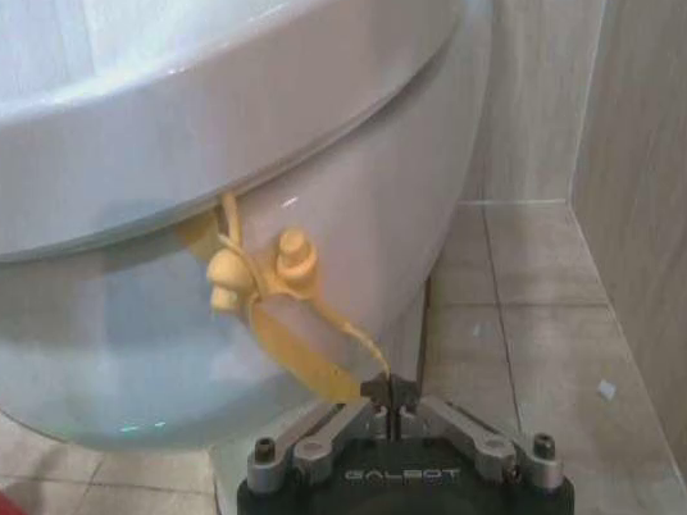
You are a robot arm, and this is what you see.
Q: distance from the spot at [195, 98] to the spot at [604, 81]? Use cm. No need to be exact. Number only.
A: 70
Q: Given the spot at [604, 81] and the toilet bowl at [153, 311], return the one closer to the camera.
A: toilet bowl at [153, 311]
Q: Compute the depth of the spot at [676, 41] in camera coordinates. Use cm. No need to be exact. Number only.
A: 45
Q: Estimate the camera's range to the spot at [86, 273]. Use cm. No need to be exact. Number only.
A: 15
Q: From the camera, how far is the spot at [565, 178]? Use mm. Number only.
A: 735
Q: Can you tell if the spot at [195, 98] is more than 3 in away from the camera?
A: yes
